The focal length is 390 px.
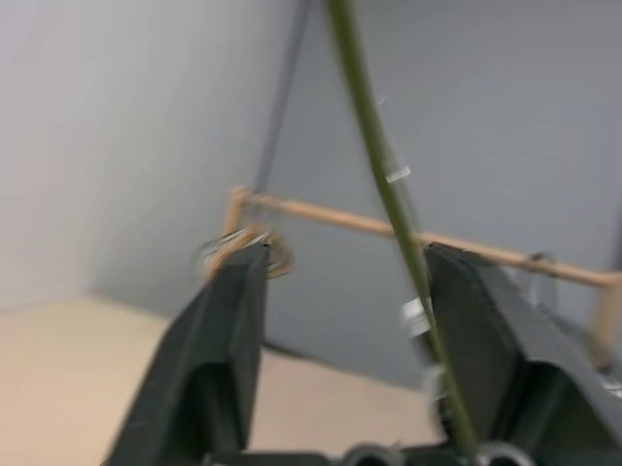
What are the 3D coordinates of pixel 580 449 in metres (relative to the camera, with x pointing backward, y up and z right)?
(-0.061, -0.035, 0.044)

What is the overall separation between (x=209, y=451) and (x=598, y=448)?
2.60 inches

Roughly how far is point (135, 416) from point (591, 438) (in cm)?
7.4

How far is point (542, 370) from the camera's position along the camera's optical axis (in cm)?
6.8

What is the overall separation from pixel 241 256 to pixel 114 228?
0.900m

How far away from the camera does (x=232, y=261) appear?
8.4 centimetres

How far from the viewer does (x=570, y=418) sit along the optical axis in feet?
0.213

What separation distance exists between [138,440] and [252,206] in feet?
2.611

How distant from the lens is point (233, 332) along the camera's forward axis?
69 millimetres

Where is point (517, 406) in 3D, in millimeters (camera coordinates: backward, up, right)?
(-72, -33, 40)

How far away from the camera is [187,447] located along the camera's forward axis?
0.064 metres

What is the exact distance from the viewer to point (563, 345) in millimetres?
70

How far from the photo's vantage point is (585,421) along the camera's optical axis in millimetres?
62

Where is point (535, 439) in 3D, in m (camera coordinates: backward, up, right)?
(-0.071, -0.039, 0.043)

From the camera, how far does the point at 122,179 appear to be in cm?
86.6

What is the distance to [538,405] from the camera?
7.0 cm
